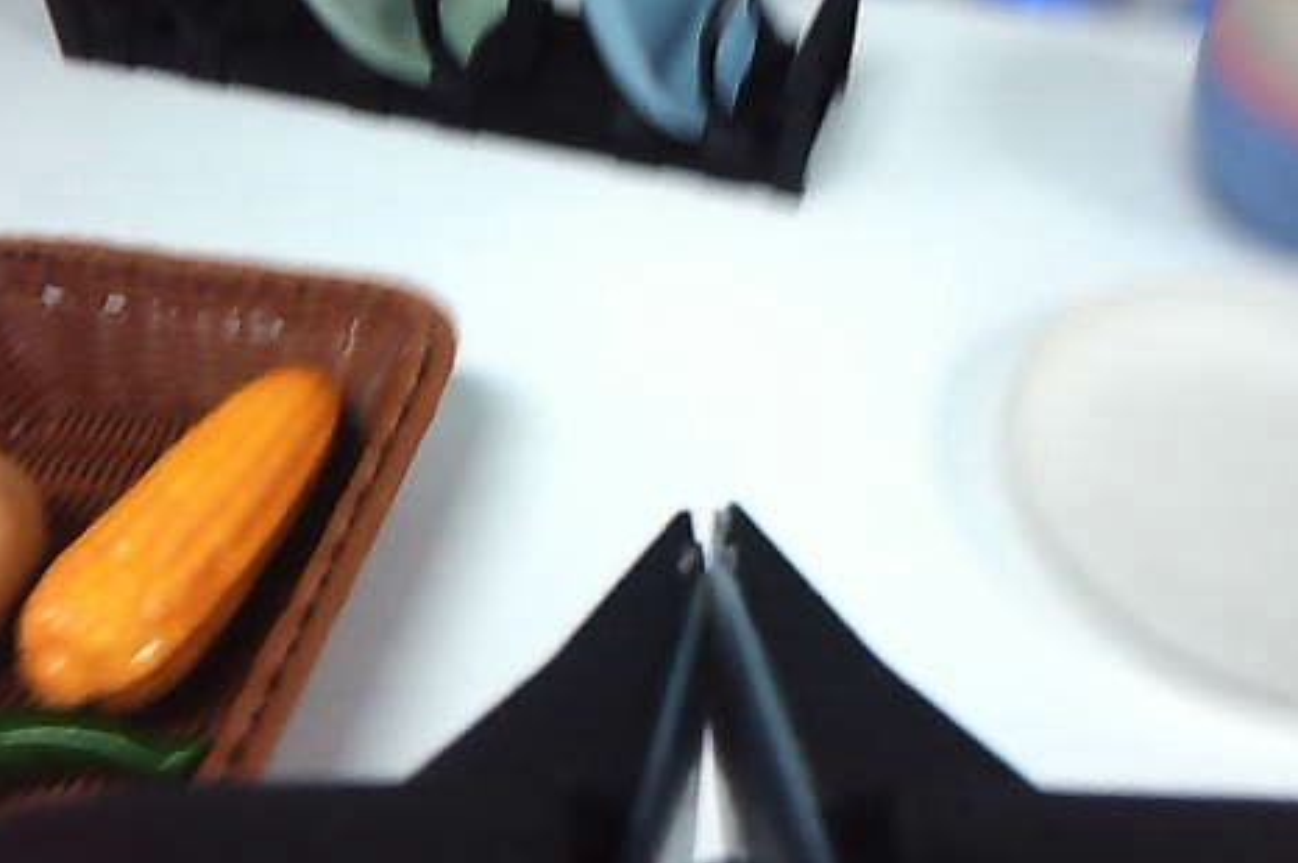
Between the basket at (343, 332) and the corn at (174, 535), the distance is 4.1 inches.
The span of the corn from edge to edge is 1.8 inches.
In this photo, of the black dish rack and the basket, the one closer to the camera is the basket.
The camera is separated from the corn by 14.2 inches.
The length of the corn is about 5.2 inches.
